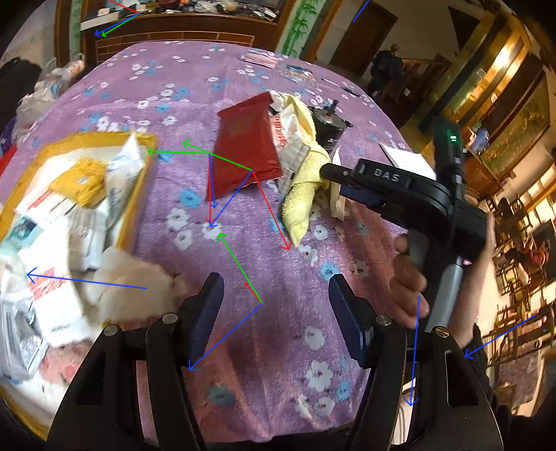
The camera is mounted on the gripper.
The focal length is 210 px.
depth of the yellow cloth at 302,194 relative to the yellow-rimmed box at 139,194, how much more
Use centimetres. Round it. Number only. 7
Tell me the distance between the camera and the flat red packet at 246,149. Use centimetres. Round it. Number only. 21
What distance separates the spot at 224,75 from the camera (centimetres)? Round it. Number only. 37
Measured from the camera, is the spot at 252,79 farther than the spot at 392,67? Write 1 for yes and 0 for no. 0
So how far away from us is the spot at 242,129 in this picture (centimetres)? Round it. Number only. 23
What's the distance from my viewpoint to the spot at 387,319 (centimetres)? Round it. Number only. 7
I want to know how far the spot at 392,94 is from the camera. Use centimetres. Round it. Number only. 246
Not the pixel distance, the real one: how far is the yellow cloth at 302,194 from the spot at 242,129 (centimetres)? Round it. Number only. 10
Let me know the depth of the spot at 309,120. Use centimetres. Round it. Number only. 25
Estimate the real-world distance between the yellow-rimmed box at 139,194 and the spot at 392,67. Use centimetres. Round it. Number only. 334
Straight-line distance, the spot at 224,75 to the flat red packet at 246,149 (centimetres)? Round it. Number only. 30
